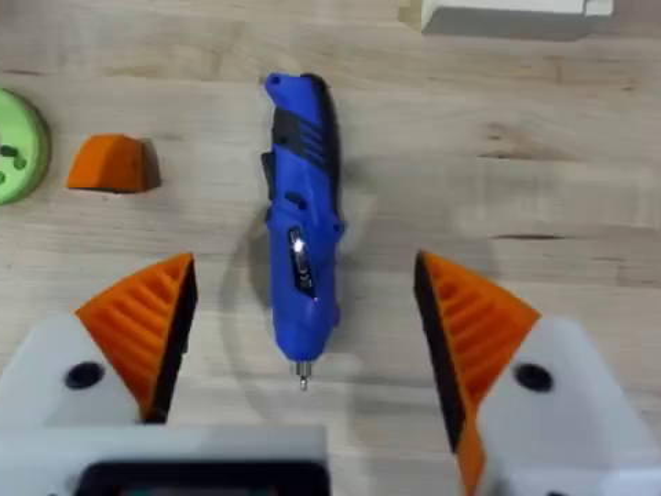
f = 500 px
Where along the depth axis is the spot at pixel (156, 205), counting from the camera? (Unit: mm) 379
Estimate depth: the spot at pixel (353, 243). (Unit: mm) 388
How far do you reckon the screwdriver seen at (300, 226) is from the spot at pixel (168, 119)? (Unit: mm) 136
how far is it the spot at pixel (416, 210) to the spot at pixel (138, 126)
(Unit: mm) 222
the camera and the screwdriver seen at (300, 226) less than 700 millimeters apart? Yes.
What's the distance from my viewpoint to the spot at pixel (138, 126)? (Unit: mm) 374
